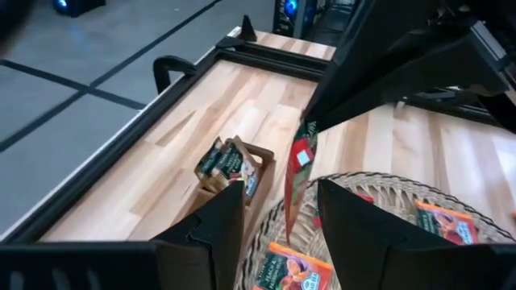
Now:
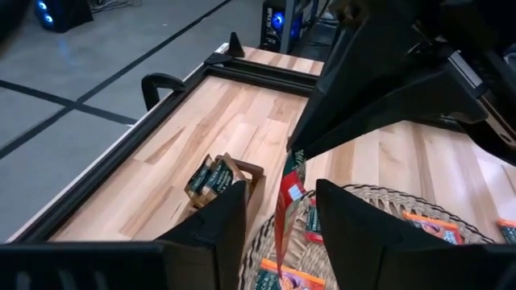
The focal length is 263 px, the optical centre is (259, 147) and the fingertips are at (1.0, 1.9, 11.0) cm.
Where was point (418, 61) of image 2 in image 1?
[438, 32]
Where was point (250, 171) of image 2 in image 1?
[260, 155]
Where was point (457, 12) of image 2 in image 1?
out of view
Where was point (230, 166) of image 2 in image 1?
[240, 149]
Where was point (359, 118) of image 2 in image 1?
[373, 90]
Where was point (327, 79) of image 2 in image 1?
[343, 51]
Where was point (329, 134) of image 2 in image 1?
[342, 107]
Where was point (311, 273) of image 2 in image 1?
[319, 258]
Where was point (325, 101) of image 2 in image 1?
[339, 73]
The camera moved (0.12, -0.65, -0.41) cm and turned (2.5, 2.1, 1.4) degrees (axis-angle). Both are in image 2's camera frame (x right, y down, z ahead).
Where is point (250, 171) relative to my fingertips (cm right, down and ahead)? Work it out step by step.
Same point in image 1: (260, 155)
Lens distortion: small
With the camera's turn undone = (260, 155) rotated by (-2.5, -2.1, -1.4) degrees = (251, 167)
Disparity in y = 167 − 171 = -4 px, too small to triangulate
Depth ≈ 35.5 cm
Right of the camera = (x − centre x) × depth / focal length = (250 − 259) × 35.5 / 263 = -1.2 cm
Down from the camera = (y − centre y) × depth / focal length = (171 − 147) × 35.5 / 263 = 3.2 cm
Offset = (right, down, depth) − fingertips = (-1.2, 3.2, 35.5) − (1.0, 1.9, 11.0) = (-2.2, 1.3, 24.5) cm
Would closing now pinch that exact spot? no
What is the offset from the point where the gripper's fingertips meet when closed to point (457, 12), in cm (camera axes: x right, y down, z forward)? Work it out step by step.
Same point in image 1: out of view, so can't triangulate
Depth ≈ 9.4 cm
Right of the camera ≈ 7.2 cm
Down from the camera ≈ -5.0 cm
Offset = (right, down, depth) − fingertips = (7.2, -5.0, 9.4) − (1.0, 1.9, 11.0) = (6.2, -6.9, -1.6) cm
Would closing now pinch that exact spot? no
